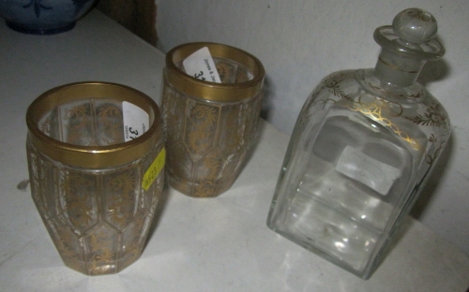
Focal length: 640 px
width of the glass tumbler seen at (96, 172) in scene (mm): 84
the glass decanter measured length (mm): 198
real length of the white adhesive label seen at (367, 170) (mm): 45
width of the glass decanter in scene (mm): 105
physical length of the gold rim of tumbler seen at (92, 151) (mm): 78
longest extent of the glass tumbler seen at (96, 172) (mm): 121
